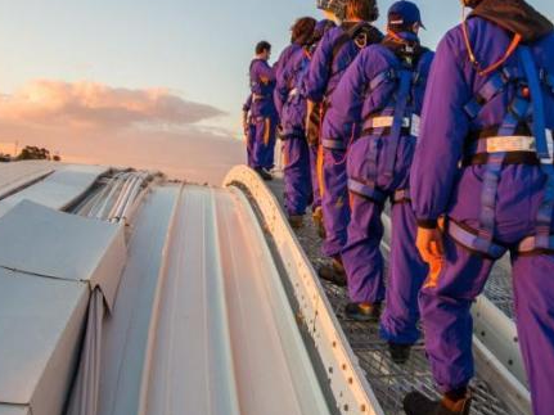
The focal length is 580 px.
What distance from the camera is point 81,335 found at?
10.6 ft

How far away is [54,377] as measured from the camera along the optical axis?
266 cm

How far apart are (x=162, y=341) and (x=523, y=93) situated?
2.40m

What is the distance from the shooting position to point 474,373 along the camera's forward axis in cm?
292

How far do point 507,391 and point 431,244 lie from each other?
96cm

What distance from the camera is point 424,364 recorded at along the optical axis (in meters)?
3.05

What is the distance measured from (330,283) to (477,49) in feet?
8.54

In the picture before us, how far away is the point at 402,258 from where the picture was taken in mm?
3222

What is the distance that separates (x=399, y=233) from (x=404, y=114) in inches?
31.5

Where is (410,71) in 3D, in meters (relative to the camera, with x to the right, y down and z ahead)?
(0.88, -0.89, 3.63)

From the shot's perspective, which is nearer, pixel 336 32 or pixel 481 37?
pixel 481 37

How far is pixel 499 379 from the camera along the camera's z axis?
2754 mm

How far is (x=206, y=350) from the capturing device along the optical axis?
3437 millimetres

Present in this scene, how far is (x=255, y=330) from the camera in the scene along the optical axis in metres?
3.70

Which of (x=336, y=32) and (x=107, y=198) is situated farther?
(x=107, y=198)

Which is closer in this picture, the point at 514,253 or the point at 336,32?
the point at 514,253

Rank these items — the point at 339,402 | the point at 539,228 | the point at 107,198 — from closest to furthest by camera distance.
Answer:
the point at 539,228, the point at 339,402, the point at 107,198

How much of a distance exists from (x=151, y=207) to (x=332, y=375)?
4.97 metres

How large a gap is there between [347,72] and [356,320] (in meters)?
1.59

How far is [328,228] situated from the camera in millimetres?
4483

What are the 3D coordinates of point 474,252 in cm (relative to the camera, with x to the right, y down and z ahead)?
(78, 18, 214)

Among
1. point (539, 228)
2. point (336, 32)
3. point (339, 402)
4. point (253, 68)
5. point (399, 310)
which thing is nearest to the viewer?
point (539, 228)

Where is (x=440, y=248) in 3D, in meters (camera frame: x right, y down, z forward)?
(0.69, 0.17, 2.33)
